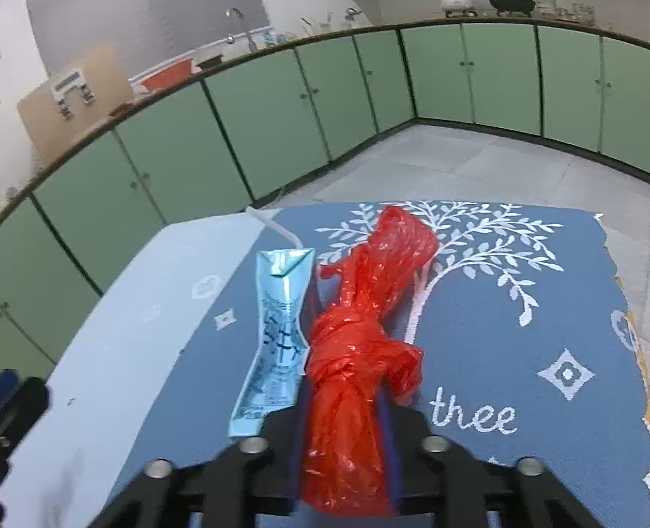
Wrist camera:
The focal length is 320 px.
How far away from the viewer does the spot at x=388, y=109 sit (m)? 1.9
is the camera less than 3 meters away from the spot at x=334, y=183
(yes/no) yes
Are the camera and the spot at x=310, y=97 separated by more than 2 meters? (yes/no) no
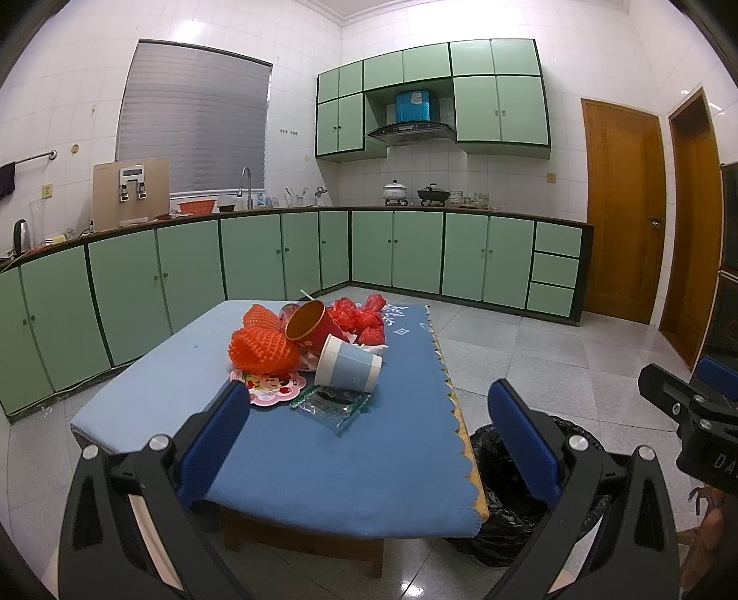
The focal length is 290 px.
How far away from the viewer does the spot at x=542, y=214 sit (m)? 2.2
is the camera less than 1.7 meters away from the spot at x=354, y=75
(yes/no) no
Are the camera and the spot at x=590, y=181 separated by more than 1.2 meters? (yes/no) yes
